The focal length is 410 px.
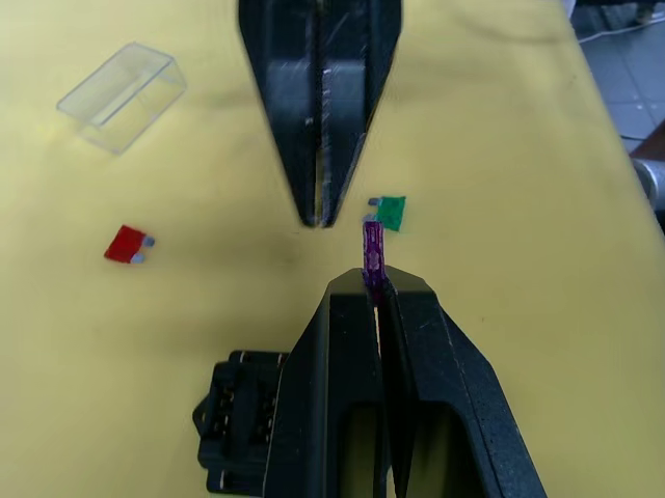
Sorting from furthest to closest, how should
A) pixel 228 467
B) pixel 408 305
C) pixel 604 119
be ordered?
pixel 604 119, pixel 228 467, pixel 408 305

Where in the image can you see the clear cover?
[121,95]

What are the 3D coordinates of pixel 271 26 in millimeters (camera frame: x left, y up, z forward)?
(11, 42, 78)

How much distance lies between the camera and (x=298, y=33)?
79 mm

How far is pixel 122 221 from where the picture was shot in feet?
0.71

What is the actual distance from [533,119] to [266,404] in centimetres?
20.2

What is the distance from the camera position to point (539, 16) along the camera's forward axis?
26.7 centimetres

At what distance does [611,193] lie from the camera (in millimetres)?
195

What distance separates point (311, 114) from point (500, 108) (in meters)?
0.19

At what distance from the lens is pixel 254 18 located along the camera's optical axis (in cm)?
7.9

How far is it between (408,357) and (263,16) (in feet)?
0.23

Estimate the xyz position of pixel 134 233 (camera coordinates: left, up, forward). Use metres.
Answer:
(0.100, 0.005, 0.207)

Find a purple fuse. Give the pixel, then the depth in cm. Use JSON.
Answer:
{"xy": [373, 250], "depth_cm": 8.6}

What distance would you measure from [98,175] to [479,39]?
0.822ft

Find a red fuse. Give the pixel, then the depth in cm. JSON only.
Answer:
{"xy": [130, 244], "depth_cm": 20.5}

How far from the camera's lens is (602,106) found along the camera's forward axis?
22.5 centimetres

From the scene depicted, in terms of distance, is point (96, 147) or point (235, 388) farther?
point (96, 147)

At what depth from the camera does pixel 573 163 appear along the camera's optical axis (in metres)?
0.21

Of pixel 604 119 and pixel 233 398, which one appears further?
pixel 604 119

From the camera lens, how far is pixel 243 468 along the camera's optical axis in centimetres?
13.3
